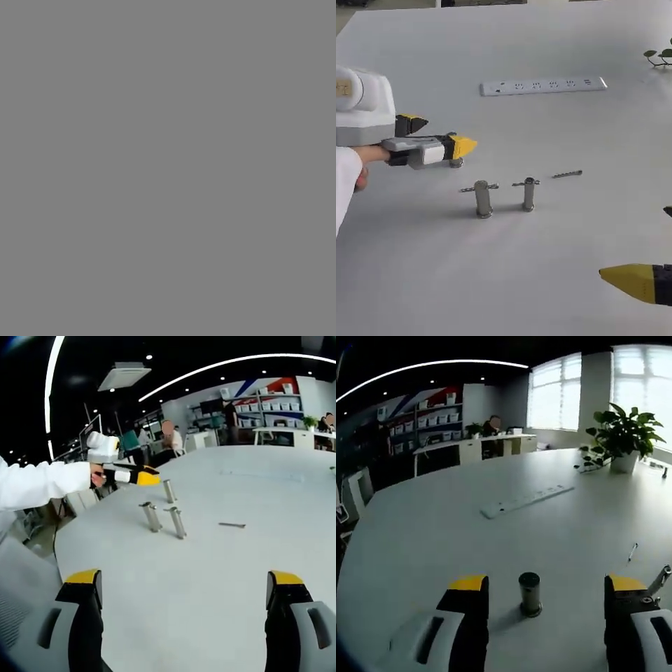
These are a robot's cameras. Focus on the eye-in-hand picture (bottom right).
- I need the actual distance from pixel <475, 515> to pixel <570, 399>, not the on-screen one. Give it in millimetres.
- about 3347 mm
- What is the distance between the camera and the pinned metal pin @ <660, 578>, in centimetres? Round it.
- about 10 cm
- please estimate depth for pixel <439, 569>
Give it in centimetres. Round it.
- about 23 cm
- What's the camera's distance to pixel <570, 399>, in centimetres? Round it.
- about 257 cm
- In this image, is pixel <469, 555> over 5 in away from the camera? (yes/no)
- yes
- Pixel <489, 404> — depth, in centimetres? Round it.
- about 472 cm
